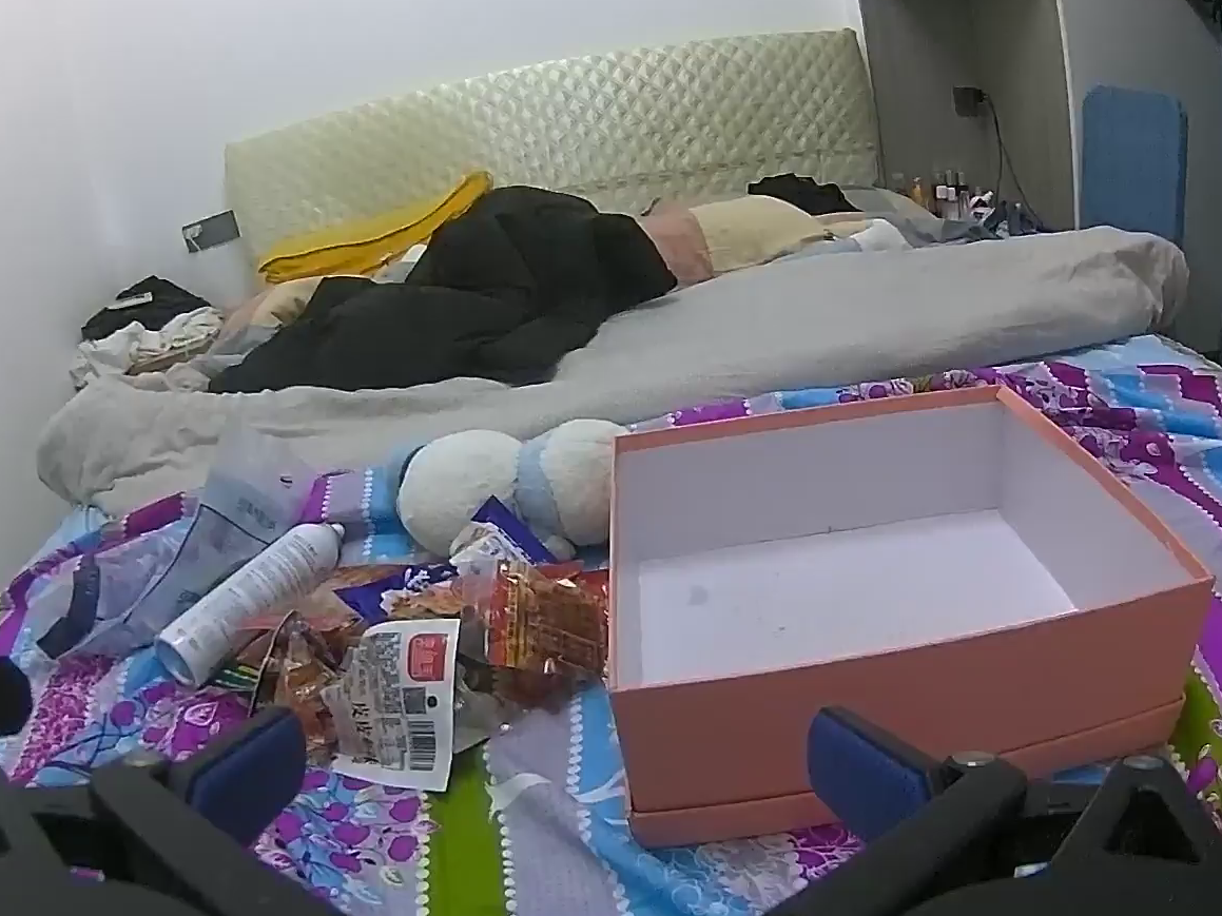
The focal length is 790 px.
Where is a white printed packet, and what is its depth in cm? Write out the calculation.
Pixel: (395, 695)
Edges: (385, 784), (393, 622)
Size in pixels = √((393 − 385)² + (784 − 622)²) = 162 px
Actual size ≈ 11.0 cm
Depth = focal length × actual size / size in pixels = 790 × 11.0 / 162 = 53.6 cm
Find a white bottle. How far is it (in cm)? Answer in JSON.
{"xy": [295, 562], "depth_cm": 70.9}
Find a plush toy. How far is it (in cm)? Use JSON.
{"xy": [554, 481], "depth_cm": 65.6}
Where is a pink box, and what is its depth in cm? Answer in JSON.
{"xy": [934, 566], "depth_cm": 57.1}
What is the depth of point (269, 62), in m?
1.821
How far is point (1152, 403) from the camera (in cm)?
66.8
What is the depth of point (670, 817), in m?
0.389
